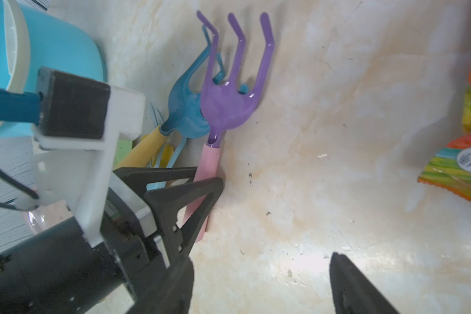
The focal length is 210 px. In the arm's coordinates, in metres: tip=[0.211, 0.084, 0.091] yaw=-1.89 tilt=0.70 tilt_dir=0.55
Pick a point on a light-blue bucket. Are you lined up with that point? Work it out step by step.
Light-blue bucket: at (17, 38)
Where the gripper would land if it went straight down: (319, 206)
Offset right in the picture: about -0.297 m
Offset up in the picture: about 0.146 m
Picture right, in the arm's axes = (cos(yaw), sin(yaw)) = (cos(-1.89), sin(-1.89)) = (-0.314, -0.949)
Picture up, in the arm's axes = (-sin(yaw), cos(yaw)) = (0.949, -0.314)
Move = offset right * picture right + offset up * picture up = -0.297 * (-0.314, -0.949) + 0.146 * (0.949, -0.314) = (0.232, 0.236) m
New position = tip + move = (0.211, 0.084) + (0.232, 0.236) = (0.443, 0.320) m
Length of the move = sqrt(0.232^2 + 0.236^2) = 0.331 m
Lined up (within 0.02 m)? 0.331 >= 0.02, so no
